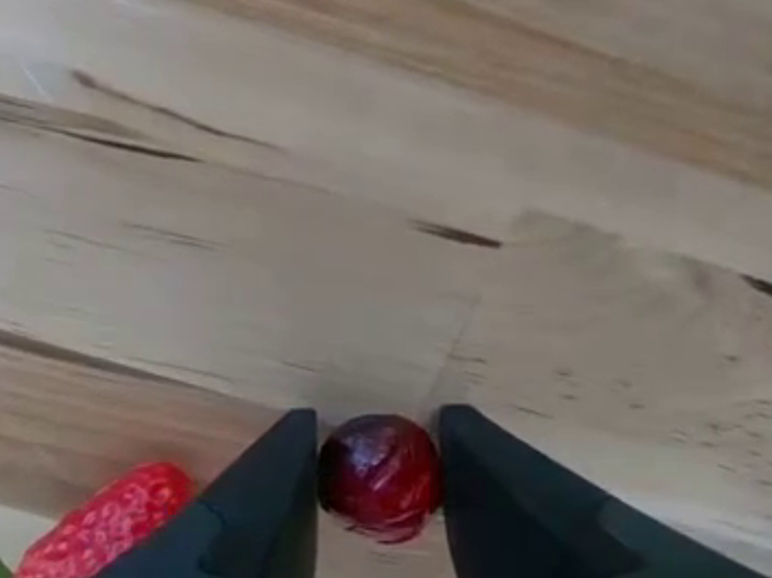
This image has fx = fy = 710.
Is the tool tip left of the red strawberry @ (140, 500)?
Answer: No.
How far away from the viewer does the red strawberry @ (140, 500) sit? Use centimetres.
Answer: 11.3 centimetres.
